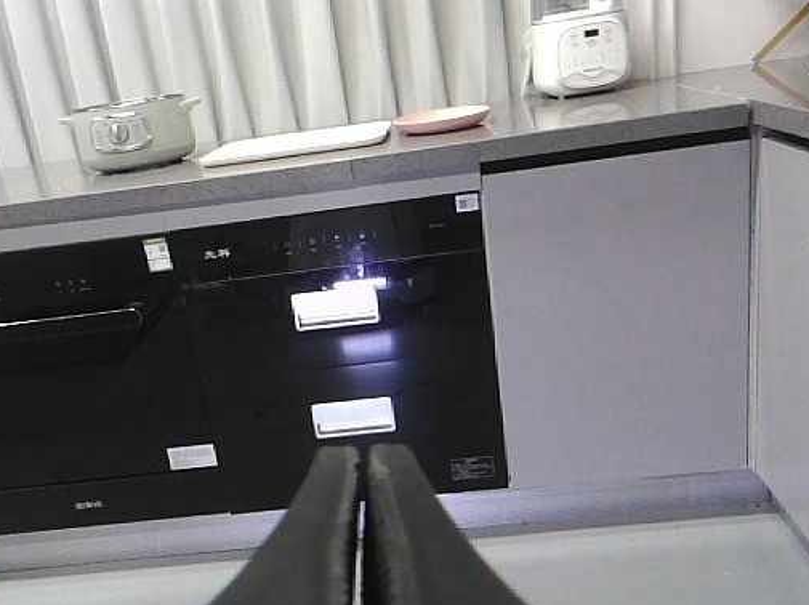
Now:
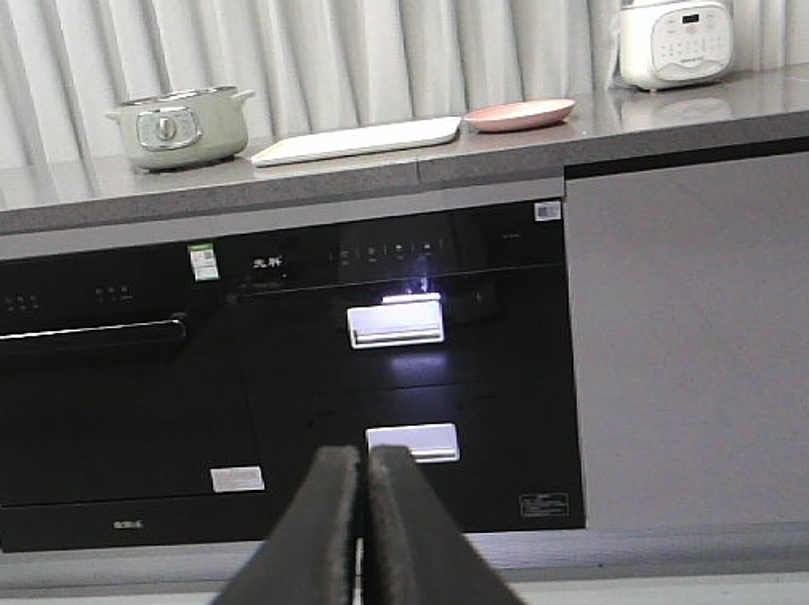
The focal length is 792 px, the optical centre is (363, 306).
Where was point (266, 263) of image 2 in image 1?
[216, 254]
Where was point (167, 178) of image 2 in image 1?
[120, 179]
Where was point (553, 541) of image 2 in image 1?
[482, 502]
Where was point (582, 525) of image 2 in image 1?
[506, 485]
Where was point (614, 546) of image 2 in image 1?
[536, 504]
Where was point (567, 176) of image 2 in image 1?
[483, 172]
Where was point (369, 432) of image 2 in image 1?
[314, 408]
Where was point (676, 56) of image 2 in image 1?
[580, 67]
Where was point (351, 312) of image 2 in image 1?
[295, 298]
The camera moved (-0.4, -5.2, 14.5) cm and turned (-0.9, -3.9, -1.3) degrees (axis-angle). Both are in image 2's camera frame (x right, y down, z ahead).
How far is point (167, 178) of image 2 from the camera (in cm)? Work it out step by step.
Same point in image 1: (120, 179)
Lens distortion: small
Corrected for the turn = (120, 179) rotated by (0.9, 3.9, 1.3) degrees = (180, 164)
Disparity in y = 164 - 178 = -14 px
Pixels from centre = 164 - 306 = -142 px
Depth = (focal length * move down - pixels from centre * move ahead) / disparity = (792 * (-5.2) - (-142) * 14.5) / (-14) = (-4118.4 - (-2059)) / (-14) = -2059.4 / (-14) = 147.1 cm
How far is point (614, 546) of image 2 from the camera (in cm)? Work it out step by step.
Same point in image 1: (536, 504)
Lens distortion: small
Corrected for the turn = (536, 504) rotated by (0.9, 3.9, 1.3) degrees = (588, 499)
Disparity in y = 499 - 546 = -47 px
Pixels from centre = 499 - 306 = 193 px
Depth = (focal length * move down - pixels from centre * move ahead) / disparity = (792 * (-5.2) - 193 * 14.5) / (-47) = (-4118.4 - 2798.5) / (-47) = -6916.9 / (-47) = 147.2 cm
